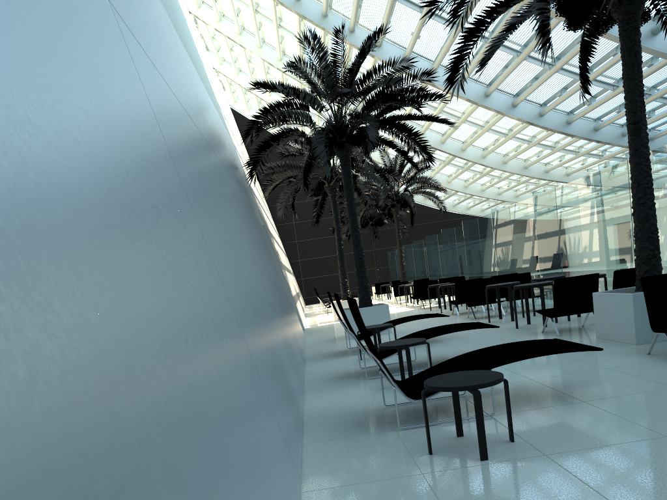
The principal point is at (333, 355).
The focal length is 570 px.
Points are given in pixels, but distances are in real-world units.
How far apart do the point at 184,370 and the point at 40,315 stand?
2.94 ft

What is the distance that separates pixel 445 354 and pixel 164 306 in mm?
6877

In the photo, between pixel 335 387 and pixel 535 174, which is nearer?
pixel 335 387

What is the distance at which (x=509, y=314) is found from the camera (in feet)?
42.8

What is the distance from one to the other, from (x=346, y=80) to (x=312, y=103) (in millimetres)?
968

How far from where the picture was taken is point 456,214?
3737 cm

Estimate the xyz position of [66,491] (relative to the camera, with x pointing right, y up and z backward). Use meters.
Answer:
(-0.46, -0.23, -0.97)

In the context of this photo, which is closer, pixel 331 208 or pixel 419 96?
pixel 419 96

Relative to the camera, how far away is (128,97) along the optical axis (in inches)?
115

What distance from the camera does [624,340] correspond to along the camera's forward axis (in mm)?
7376

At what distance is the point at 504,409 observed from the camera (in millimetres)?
4984

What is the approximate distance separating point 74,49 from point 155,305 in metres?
1.10

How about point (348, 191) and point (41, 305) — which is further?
point (348, 191)

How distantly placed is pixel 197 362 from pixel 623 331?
671cm

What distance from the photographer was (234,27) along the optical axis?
23.5 meters

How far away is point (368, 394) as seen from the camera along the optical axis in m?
6.46

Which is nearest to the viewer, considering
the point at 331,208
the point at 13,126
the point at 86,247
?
the point at 13,126

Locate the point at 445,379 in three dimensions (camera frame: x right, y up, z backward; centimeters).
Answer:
(80, -17, -406)

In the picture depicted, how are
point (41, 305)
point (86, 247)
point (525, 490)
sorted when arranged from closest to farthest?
point (41, 305) < point (86, 247) < point (525, 490)

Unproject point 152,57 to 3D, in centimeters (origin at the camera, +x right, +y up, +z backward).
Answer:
(-146, 241, -458)

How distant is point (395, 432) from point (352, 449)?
48 centimetres

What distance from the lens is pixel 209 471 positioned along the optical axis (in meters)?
1.85

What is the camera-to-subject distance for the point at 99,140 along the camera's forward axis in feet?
6.73
